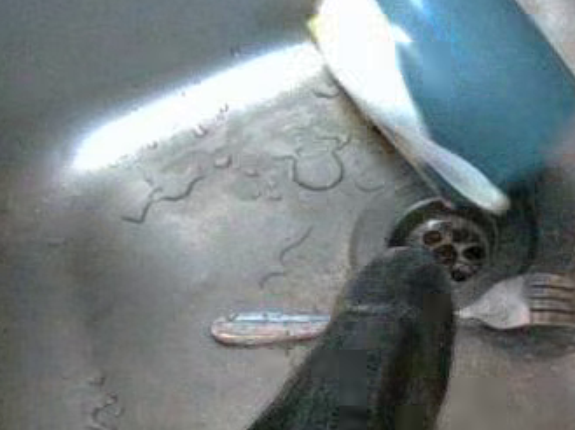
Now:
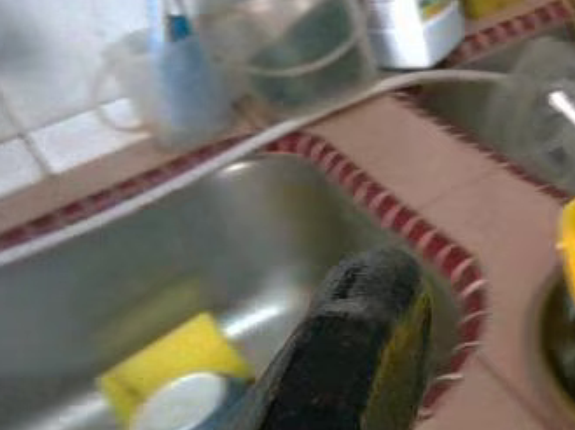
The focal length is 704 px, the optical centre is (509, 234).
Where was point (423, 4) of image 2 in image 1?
out of view
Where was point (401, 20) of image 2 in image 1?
out of view
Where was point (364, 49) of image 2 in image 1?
out of view
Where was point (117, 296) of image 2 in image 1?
out of view
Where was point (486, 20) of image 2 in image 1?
out of view
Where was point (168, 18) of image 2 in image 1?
out of view
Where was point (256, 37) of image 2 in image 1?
out of view
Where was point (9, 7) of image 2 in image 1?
out of view
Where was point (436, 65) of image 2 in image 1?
out of view
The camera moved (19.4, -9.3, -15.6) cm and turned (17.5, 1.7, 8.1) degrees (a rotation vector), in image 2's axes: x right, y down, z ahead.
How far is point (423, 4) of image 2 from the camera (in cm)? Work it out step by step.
Same point in image 1: out of view, so can't triangulate
Estimated depth ≈ 57.3 cm
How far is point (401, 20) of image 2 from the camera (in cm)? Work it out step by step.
Same point in image 1: out of view, so can't triangulate
Estimated depth ≈ 57.3 cm
